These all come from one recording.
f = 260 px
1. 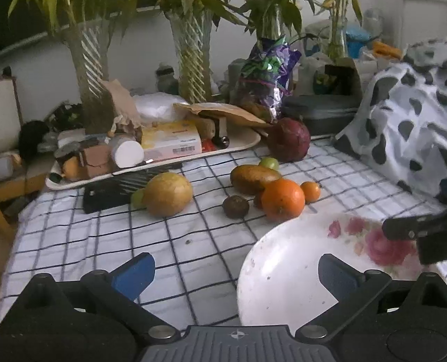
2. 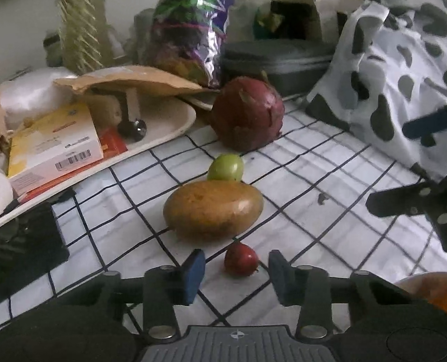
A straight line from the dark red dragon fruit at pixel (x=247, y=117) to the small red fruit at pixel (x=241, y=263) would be 13.6 cm long.
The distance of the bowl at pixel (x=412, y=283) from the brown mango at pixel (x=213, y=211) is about 13.8 cm.
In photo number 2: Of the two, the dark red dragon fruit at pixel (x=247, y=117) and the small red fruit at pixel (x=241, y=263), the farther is the dark red dragon fruit.
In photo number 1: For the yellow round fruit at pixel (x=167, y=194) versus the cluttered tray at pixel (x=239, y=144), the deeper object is the cluttered tray.
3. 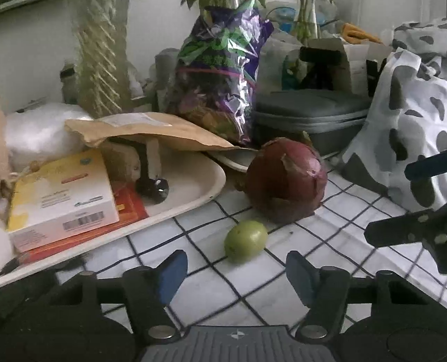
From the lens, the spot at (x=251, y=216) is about 24.0 cm away.
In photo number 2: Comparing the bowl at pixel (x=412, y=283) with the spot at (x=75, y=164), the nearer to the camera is the bowl at pixel (x=412, y=283).
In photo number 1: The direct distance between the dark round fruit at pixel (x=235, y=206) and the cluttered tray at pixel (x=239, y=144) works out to 21.6 cm.
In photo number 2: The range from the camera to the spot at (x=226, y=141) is 26.1 cm.
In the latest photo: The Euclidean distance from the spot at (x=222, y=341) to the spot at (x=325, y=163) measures 31.5 cm.
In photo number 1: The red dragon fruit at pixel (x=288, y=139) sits 41.3 cm from the camera.
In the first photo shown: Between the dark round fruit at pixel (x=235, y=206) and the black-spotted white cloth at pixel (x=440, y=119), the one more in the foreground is the dark round fruit.
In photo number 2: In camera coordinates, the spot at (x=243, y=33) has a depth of 48.3 cm.
